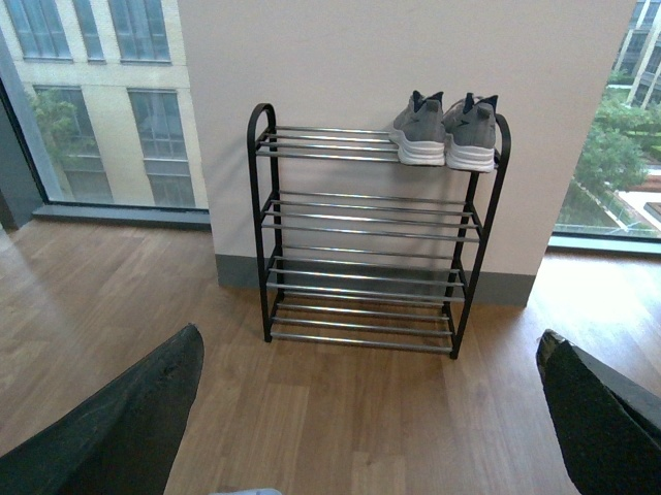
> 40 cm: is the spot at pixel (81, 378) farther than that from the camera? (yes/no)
Yes.
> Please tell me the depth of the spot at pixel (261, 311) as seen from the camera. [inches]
Approximately 42.5 in.
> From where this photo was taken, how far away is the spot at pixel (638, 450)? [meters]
Approximately 0.068 m.
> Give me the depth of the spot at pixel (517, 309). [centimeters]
Approximately 109.6 cm.
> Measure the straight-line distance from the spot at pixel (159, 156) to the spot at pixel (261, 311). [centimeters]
Approximately 85.5 cm.
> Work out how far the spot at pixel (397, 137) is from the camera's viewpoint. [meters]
Approximately 0.772 m.
